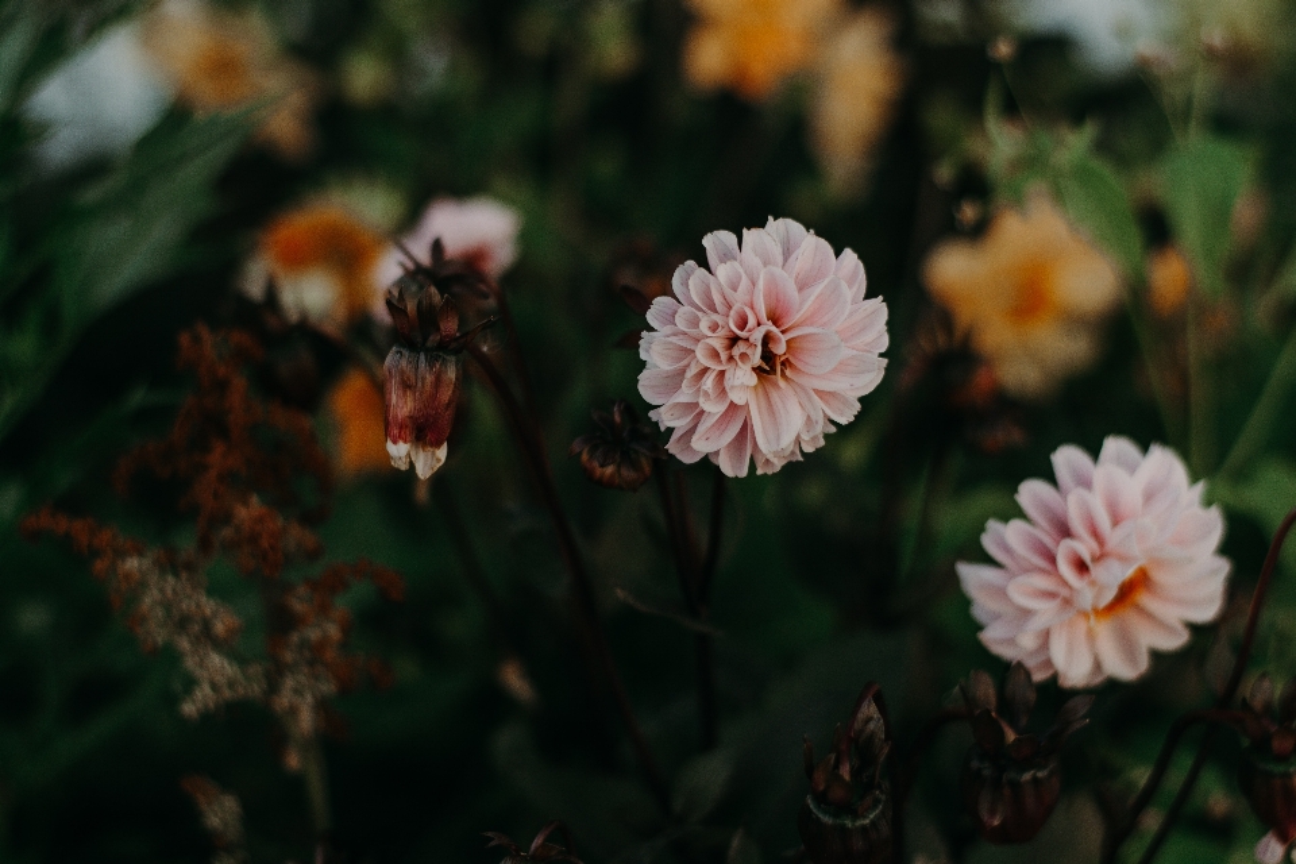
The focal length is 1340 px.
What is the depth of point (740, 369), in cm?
31.8
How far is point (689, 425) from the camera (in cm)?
32.7
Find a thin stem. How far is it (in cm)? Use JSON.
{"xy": [577, 571], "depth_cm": 38.1}
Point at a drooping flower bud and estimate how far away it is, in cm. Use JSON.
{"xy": [424, 363], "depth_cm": 33.5}
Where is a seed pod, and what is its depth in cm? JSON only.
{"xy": [618, 448], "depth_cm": 34.2}
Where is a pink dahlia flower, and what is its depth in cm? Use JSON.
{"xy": [1099, 566], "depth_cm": 34.1}
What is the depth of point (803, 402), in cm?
32.4
